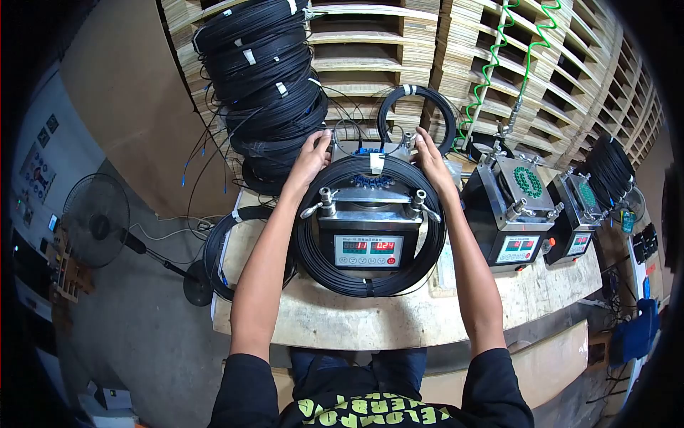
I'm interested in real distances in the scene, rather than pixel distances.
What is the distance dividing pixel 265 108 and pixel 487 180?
629 mm

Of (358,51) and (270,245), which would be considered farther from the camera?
(358,51)

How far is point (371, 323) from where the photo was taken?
53.4 centimetres

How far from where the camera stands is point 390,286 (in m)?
0.462

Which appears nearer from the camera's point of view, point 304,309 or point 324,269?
point 324,269

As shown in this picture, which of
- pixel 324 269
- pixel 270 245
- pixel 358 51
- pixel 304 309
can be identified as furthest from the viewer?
pixel 358 51

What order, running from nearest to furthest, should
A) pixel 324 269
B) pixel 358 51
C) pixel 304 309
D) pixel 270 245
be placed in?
pixel 270 245
pixel 324 269
pixel 304 309
pixel 358 51

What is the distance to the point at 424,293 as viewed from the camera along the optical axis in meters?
0.569

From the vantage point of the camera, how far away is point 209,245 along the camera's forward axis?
0.593 m

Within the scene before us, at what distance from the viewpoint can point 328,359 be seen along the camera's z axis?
0.525m

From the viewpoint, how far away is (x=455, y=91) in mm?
703

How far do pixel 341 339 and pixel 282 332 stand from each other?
16.0cm

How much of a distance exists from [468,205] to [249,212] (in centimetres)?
74.8

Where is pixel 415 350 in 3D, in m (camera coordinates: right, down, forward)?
(0.214, 0.411, 0.559)

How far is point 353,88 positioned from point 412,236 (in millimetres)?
637

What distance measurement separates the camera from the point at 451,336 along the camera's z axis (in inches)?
19.67

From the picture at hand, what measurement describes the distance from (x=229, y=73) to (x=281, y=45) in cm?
14.1

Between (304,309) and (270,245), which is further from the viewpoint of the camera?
(304,309)

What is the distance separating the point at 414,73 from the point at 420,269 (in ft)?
2.318

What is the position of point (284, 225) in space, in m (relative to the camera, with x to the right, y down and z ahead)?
(-0.102, 0.014, 0.357)

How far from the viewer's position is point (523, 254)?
1.564 feet

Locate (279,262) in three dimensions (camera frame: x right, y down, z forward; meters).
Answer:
(-0.108, 0.074, 0.340)

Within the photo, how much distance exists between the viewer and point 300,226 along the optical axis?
41.8 centimetres
